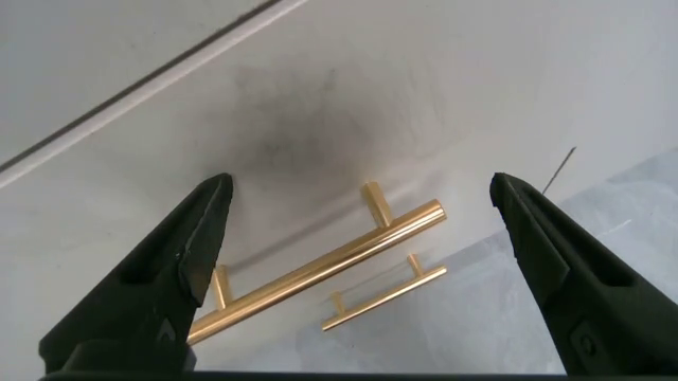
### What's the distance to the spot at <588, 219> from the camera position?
54.3 cm

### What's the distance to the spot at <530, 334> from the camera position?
53.2 cm

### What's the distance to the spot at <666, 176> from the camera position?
53.0 cm

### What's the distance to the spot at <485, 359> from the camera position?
54.2 cm

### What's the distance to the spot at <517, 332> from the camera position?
53.7 cm

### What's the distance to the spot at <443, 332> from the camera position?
56.8 cm

